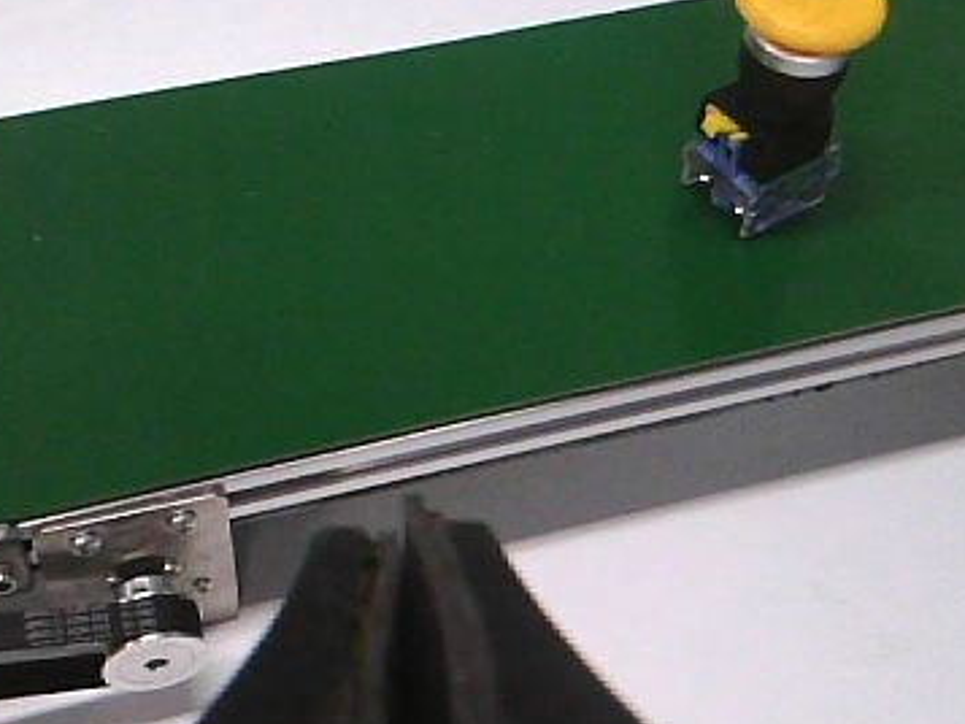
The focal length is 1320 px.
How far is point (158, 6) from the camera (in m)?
0.56
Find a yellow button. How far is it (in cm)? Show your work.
Pixel: (809, 4)
Edge pixels: (736, 5), (885, 5)
Size in pixels = 885 - 736 = 149 px
Actual size: about 3.7 cm
Depth = focal length * actual size / size in pixels = 1320 * 3.7 / 149 = 32.8 cm
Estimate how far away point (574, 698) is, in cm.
8.6
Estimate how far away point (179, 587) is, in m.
0.36
